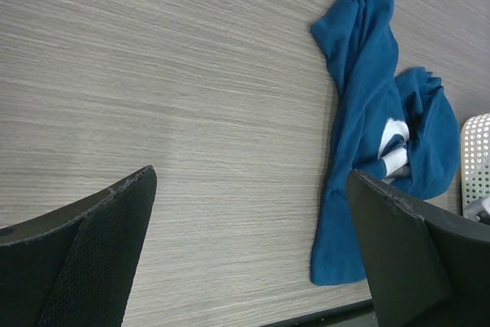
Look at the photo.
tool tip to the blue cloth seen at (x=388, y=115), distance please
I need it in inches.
roughly 14.7 inches
